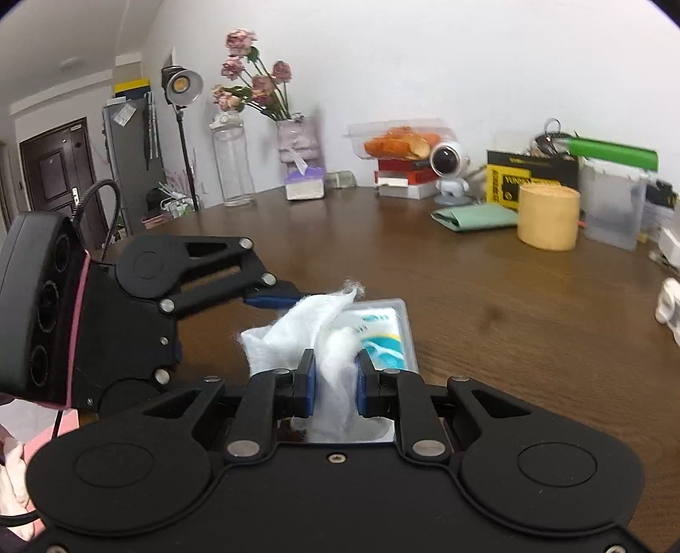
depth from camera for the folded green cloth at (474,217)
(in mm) Approx. 453 millimetres
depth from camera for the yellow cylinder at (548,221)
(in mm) Approx. 342 millimetres
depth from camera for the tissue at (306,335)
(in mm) Approx. 140 millimetres
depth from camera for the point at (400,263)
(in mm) Approx. 377 millimetres
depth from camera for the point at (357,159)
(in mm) Approx. 908 millimetres
